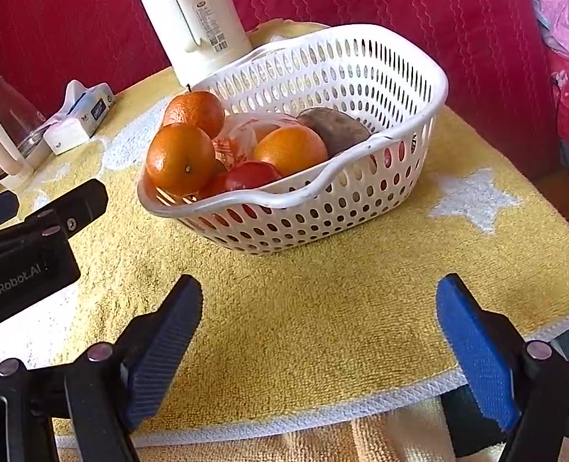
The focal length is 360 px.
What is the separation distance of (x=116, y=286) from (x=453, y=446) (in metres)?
0.23

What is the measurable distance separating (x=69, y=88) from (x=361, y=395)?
2.213 feet

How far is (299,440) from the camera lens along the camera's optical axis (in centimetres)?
12.5

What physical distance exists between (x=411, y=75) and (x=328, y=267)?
0.12 metres

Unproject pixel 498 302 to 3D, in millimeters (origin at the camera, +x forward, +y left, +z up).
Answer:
(137, -94, -35)

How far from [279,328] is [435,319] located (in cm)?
7.3

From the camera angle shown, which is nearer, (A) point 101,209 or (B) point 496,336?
(B) point 496,336

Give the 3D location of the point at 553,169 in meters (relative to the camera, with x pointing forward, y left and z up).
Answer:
(0.963, -0.931, 0.187)

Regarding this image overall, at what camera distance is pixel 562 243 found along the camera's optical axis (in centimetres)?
14.3

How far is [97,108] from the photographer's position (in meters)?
0.52

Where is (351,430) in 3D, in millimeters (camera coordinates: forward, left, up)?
(127, -25, -82)

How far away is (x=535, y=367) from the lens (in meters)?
0.06

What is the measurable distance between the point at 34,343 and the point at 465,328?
11.63 inches

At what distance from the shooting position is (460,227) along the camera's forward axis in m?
0.17

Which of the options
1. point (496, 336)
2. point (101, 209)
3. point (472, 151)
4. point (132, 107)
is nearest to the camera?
point (496, 336)

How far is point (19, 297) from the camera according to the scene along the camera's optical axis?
0.337 ft

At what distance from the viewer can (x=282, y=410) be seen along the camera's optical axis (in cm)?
13.7

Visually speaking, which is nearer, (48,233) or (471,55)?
(48,233)

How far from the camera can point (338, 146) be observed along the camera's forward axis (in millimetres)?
209

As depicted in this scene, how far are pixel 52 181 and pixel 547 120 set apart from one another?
1286mm

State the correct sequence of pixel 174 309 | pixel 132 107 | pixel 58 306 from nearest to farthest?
pixel 174 309, pixel 58 306, pixel 132 107

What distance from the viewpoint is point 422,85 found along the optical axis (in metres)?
0.17

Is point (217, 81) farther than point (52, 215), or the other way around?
point (217, 81)
